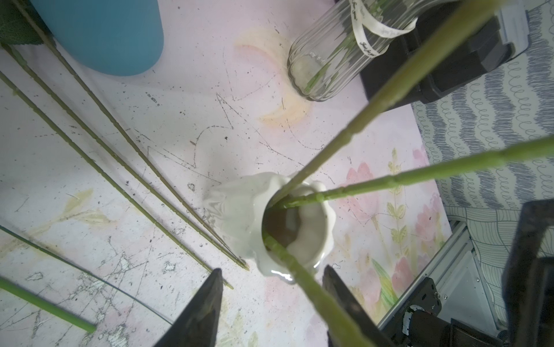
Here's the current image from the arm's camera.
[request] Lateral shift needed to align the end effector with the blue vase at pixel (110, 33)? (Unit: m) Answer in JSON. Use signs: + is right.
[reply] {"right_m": -0.139}
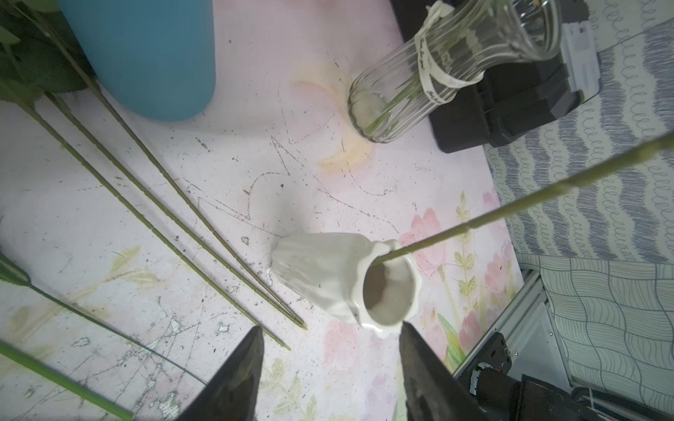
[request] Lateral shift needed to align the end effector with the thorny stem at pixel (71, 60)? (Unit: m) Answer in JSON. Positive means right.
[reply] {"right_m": -0.221}
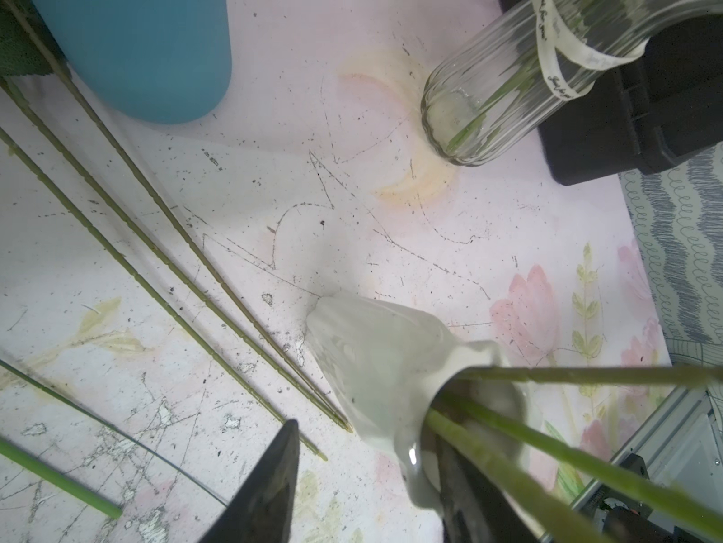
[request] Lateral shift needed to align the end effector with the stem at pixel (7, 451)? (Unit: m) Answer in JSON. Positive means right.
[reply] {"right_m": -0.213}
